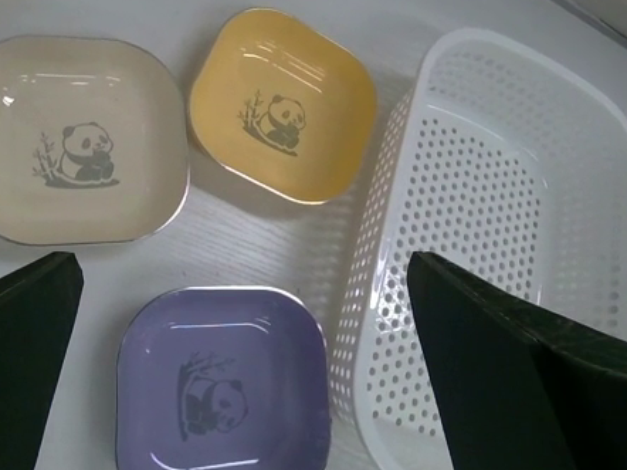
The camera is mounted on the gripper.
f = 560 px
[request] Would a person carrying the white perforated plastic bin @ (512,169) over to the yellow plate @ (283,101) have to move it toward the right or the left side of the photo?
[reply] Left.
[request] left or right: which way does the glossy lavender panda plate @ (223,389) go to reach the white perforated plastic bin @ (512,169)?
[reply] Right.
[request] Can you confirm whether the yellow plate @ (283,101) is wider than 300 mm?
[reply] No.
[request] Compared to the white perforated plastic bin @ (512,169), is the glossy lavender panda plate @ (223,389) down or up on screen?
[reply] Down.
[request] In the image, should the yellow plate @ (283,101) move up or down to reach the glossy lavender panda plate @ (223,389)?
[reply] Down.
